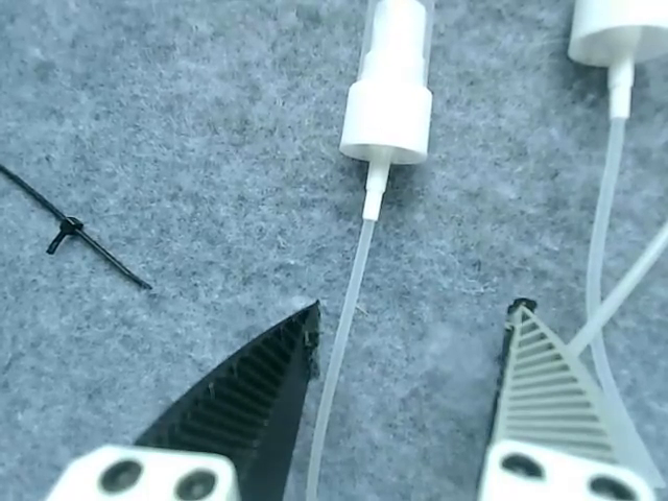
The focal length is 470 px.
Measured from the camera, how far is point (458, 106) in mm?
131

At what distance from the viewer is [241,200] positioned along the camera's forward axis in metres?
0.14

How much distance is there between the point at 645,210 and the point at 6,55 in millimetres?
201

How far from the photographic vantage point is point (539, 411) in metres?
0.09

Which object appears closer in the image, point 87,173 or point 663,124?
point 663,124

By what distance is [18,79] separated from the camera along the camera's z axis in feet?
0.51

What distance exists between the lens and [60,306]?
0.506ft

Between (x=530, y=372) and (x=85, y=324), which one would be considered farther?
(x=85, y=324)

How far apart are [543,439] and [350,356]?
0.06 meters

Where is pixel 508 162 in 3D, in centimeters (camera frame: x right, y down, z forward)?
(4.8, -2.4, 12.9)

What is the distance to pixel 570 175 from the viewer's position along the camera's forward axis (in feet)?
0.41

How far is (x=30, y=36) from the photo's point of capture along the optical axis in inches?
6.10

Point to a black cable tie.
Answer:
(72,224)

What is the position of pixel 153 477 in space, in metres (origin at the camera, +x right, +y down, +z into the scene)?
(-0.028, 0.035, 0.073)

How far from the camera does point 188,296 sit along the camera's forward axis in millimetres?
146

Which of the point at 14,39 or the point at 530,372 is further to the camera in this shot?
the point at 14,39

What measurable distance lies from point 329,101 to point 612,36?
0.236 ft

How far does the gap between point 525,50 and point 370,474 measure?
0.413 ft
